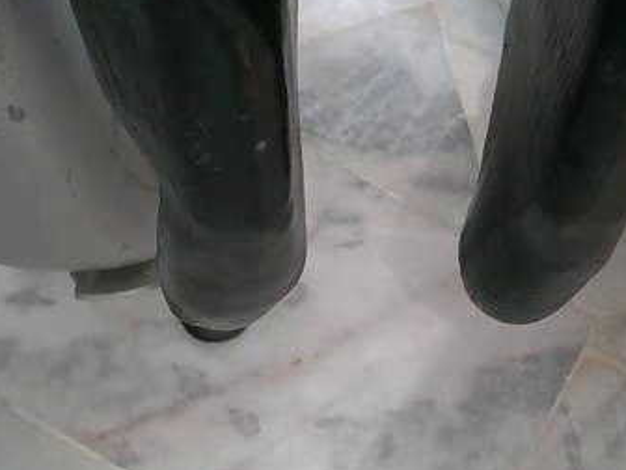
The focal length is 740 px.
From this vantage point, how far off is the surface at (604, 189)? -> About 68 millimeters
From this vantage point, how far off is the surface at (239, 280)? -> About 87 millimeters
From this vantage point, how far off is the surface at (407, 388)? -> About 613 millimeters
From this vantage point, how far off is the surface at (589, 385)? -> About 625 millimeters
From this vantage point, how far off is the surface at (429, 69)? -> About 657 millimeters
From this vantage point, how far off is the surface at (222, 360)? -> About 607 millimeters
